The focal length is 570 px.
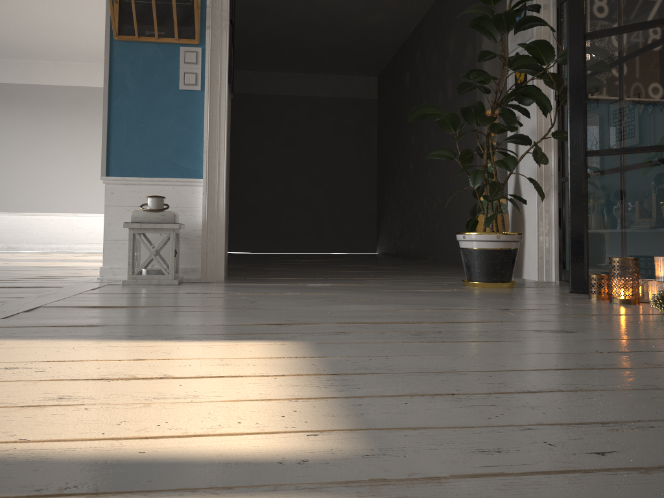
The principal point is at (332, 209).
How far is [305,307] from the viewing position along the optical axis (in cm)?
212

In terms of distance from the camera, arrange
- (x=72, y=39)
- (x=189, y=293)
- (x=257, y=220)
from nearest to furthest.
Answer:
(x=189, y=293) → (x=72, y=39) → (x=257, y=220)

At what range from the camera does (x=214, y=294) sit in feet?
8.46

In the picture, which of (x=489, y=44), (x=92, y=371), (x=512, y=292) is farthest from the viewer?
(x=489, y=44)

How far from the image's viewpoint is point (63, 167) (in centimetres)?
903

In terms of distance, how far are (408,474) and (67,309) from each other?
1.71 metres

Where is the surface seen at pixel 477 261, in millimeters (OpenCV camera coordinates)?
(779, 277, 3069)

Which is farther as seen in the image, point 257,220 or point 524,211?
point 257,220

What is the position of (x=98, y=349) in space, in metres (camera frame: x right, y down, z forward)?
(-0.53, 0.31, 1.30)

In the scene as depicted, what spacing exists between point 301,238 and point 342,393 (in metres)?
8.54

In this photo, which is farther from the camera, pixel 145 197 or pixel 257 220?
pixel 257 220

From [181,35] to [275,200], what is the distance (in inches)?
240

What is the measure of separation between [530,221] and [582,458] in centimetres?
322

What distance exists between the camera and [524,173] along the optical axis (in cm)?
382

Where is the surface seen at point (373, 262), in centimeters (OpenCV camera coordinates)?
(44, 56, 611)

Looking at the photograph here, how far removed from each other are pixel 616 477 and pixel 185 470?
18.6 inches

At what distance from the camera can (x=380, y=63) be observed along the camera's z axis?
899cm

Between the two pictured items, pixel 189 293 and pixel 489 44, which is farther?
pixel 489 44

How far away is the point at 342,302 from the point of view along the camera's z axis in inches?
90.0

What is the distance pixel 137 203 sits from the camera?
3.34m

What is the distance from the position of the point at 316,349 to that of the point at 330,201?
27.1 ft

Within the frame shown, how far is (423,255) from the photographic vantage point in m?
6.93

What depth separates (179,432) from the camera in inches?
29.6
